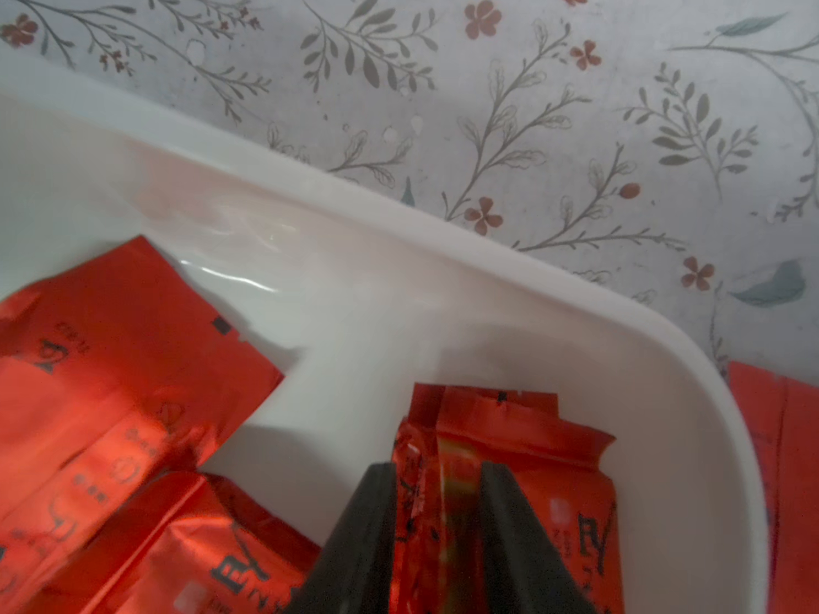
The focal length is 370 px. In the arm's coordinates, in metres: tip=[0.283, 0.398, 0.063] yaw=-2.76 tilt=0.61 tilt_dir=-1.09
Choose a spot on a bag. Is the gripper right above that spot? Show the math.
Bag: at (101, 381)
Where the gripper would land: (438, 487)
Error right in the image ~ -0.093 m
Error up in the image ~ 0.024 m
Image right, in the arm's axes = (cos(yaw), sin(yaw)) = (cos(-2.76), sin(-2.76)) = (-0.928, -0.372)
Image up, in the arm's axes = (-sin(yaw), cos(yaw)) = (0.372, -0.928)
Move = error right * image right + error up * image up = -0.093 * (-0.928, -0.372) + 0.024 * (0.372, -0.928) = (0.095, 0.012) m
Target = tip + move = (0.283, 0.398) + (0.095, 0.012) = (0.378, 0.410) m
Distance to move = sqrt(0.095**2 + 0.012**2) = 0.096 m
Lined up (within 0.02 m)? 0.096 >= 0.02, so no
